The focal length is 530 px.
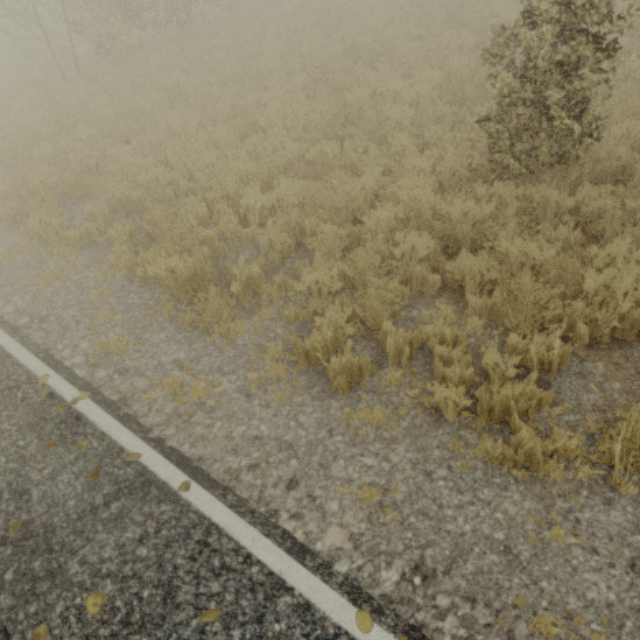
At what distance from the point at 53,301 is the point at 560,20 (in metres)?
7.13

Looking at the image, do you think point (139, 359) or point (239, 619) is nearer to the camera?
point (239, 619)

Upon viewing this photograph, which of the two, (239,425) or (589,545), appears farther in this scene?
(239,425)

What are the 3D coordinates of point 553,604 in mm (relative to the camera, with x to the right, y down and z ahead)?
(1591, 1965, 3593)

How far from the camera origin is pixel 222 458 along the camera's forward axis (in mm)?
4806

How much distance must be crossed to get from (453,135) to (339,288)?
4.86 m

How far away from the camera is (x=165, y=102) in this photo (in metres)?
13.6

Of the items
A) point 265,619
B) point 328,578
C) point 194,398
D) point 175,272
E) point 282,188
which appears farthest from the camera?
point 282,188

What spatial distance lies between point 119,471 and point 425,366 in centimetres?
319

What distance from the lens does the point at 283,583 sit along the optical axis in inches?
146

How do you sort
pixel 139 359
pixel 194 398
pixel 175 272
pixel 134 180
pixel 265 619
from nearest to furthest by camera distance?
pixel 265 619 < pixel 194 398 < pixel 139 359 < pixel 175 272 < pixel 134 180

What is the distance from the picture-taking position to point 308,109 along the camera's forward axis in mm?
11451

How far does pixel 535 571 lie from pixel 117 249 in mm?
6743

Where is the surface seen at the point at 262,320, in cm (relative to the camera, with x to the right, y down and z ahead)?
(-72, 2, 642)

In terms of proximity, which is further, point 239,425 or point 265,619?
point 239,425

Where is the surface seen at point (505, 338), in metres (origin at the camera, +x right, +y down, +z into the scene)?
(1.92, 0.22, 5.71)

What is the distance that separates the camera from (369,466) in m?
4.62

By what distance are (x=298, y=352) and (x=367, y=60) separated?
1042 cm

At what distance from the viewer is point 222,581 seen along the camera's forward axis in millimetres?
3743

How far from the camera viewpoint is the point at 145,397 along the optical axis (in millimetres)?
5596

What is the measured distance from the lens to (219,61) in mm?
14712

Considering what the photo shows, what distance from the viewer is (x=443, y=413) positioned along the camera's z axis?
4.99m

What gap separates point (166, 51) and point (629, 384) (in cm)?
1660
